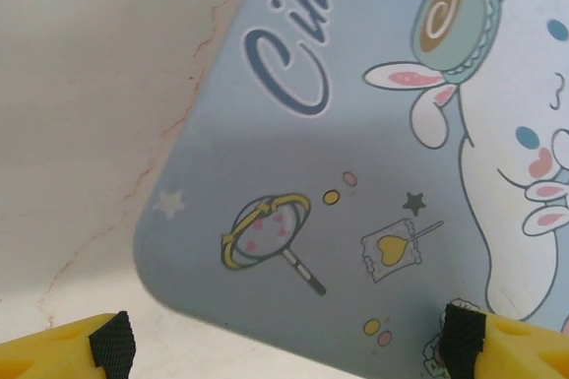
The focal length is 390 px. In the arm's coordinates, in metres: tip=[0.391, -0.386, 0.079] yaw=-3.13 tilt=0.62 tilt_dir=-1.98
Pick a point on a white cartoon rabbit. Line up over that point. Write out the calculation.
White cartoon rabbit: pixel (550, 218)
Spot straight below the gripper: (284, 331)
Gap right in the picture ≈ 0.088 m
Gap up in the picture ≈ 0.027 m
Picture right, in the arm's axes = (cos(yaw), sin(yaw)) = (cos(-3.13), sin(-3.13)) = (-1.000, -0.012)
Picture up, in the arm's axes = (-sin(yaw), cos(yaw)) = (0.012, -1.000)
Move = gap right · picture right + gap up · picture up = 0.088 · (-1.000, -0.012) + 0.027 · (0.012, -1.000) = (-0.088, -0.028) m
Goal = tip + move = (0.391, -0.386) + (-0.088, -0.028) = (0.303, -0.414) m
Length of the move = √((-0.088)² + (-0.028)²) = 0.092 m
Lined up to begin with (within 0.02 m)? 0.092 ≥ 0.02, so no
